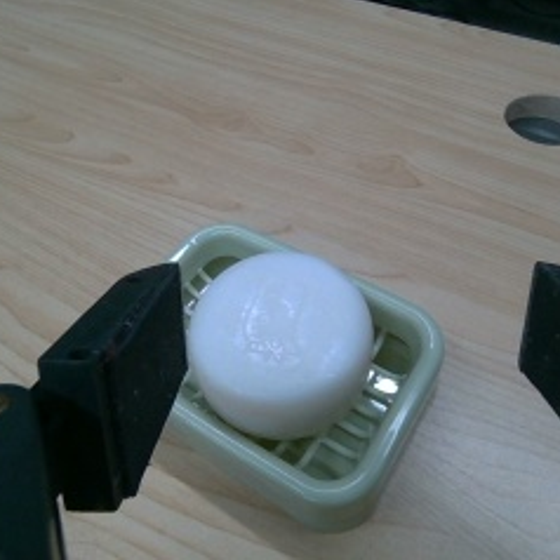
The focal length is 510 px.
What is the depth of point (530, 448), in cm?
19.7
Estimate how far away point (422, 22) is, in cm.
39.0
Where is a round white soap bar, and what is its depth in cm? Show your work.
Position in the image: (281, 330)
Edges: (281, 252), (281, 438)
Size in pixels = 438 − 252 = 186 px
Physical size ≈ 6.6 cm
Distance = focal length × physical size / size in pixels = 510 × 6.6 / 186 = 18.1 cm
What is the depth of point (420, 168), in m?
0.293
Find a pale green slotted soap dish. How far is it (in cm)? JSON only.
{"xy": [318, 474], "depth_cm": 17.7}
